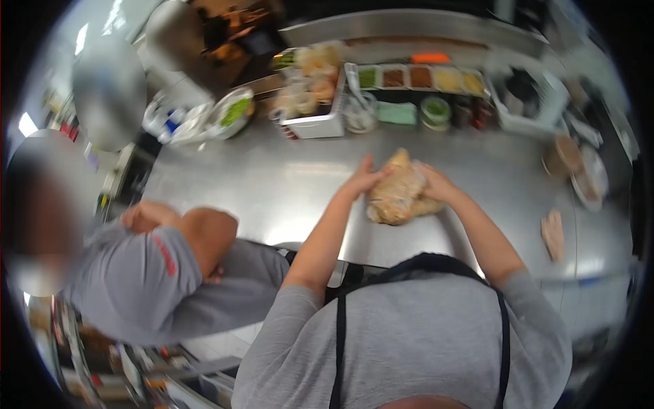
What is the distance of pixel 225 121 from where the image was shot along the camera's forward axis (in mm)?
897

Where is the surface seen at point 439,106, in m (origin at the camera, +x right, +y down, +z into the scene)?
(0.326, -0.291, 0.492)

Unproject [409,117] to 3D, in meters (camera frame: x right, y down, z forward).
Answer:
(0.256, -0.278, 0.568)

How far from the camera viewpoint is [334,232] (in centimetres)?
36.6

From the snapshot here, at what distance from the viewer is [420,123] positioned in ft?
1.828

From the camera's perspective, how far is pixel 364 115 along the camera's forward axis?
0.582 m

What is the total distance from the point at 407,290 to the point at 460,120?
528 mm

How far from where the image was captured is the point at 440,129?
0.533 metres

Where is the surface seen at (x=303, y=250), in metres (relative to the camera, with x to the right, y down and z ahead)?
(-0.040, 0.073, 0.353)

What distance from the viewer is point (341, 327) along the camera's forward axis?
19.1 centimetres

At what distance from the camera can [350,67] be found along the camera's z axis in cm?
51.9

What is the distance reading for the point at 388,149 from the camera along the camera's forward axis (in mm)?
656

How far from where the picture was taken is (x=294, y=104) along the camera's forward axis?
21.11 inches

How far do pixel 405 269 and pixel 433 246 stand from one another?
0.510 feet

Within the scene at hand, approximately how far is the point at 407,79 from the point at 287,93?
38.4 centimetres
